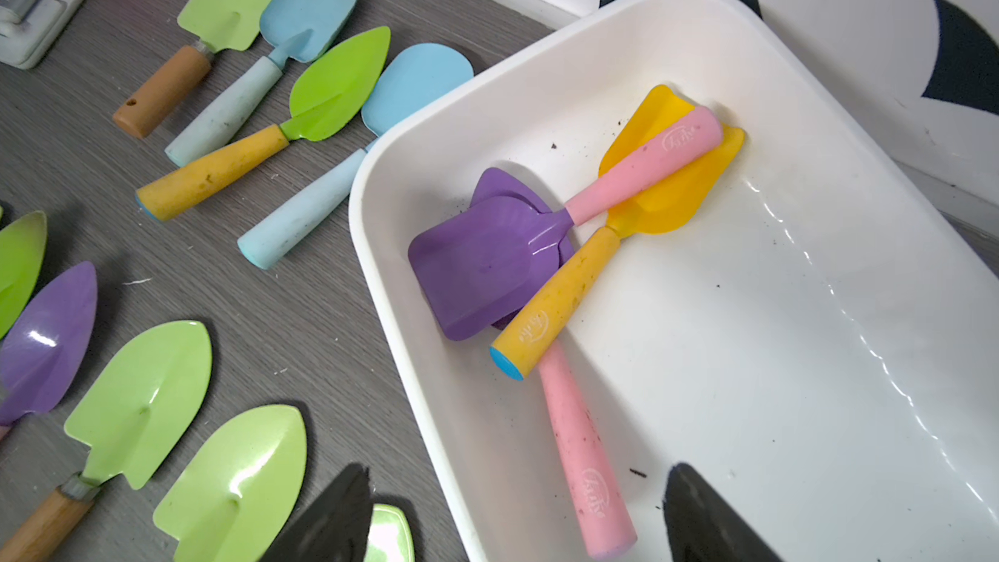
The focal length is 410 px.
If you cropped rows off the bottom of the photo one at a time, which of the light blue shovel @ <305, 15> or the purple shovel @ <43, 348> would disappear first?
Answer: the purple shovel
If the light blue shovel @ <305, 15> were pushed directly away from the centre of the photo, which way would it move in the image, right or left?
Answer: left
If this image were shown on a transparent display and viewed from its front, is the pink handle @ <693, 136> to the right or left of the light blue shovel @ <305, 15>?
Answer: right
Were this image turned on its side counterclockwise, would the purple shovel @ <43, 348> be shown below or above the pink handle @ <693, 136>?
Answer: below
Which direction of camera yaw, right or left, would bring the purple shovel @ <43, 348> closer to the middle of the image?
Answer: left
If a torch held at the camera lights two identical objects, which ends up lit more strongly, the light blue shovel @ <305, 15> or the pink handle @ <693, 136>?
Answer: the pink handle
